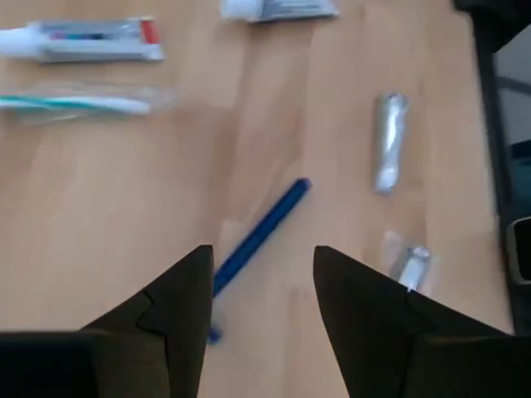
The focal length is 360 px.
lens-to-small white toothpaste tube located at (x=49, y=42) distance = 8.6 inches.
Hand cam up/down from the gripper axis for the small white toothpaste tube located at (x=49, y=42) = Up.
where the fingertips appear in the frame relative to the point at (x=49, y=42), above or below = Below.
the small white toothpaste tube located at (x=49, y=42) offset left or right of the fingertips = Left: 4.9 inches.
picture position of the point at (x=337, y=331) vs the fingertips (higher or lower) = Lower.
